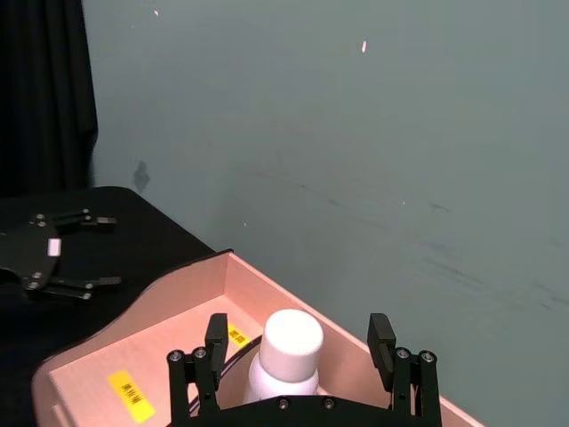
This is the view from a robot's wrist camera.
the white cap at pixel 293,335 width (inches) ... 1.3
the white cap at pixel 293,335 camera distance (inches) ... 7.8
